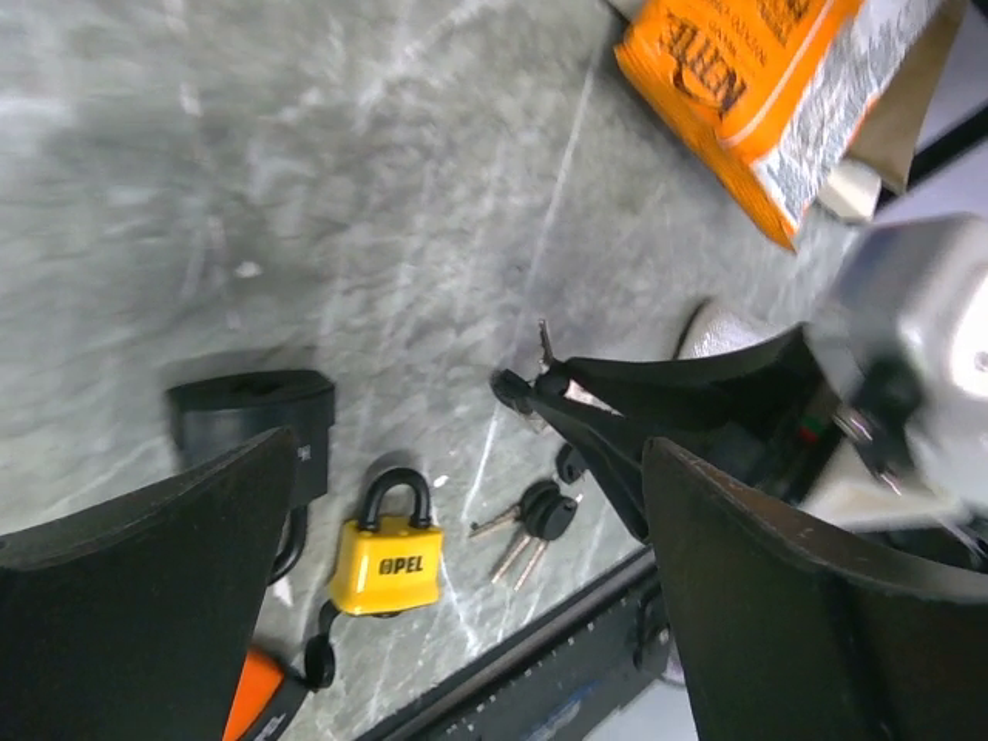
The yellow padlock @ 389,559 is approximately 4 centimetres in width.
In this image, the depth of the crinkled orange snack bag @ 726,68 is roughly 27 centimetres.
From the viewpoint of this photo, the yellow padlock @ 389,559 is 27 centimetres away.
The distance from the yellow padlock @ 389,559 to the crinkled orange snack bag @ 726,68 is 27 centimetres.
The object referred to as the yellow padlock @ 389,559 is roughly 6 centimetres long.
